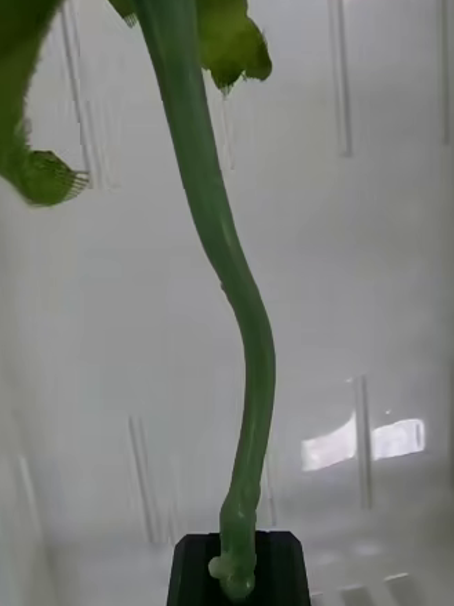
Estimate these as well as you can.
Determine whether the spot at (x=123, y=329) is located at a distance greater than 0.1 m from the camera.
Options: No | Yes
Yes
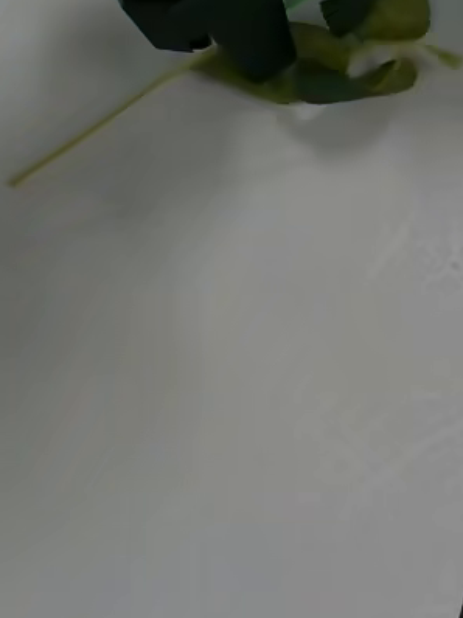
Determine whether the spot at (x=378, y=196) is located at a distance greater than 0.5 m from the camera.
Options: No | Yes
No
